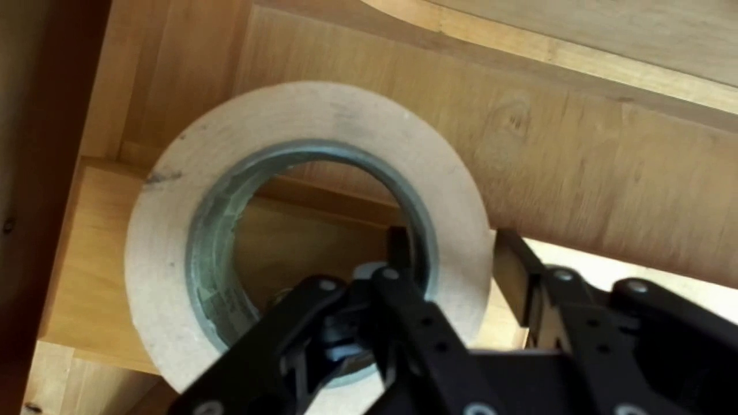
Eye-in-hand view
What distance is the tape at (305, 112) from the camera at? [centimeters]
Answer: 14.7 centimeters
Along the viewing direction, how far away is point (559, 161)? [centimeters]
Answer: 34.8 centimeters
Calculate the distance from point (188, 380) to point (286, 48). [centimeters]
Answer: 26.6 centimeters
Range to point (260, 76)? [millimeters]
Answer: 338 millimeters
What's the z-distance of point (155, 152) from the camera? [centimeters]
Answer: 20.3 centimeters
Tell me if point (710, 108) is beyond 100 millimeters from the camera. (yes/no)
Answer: Yes
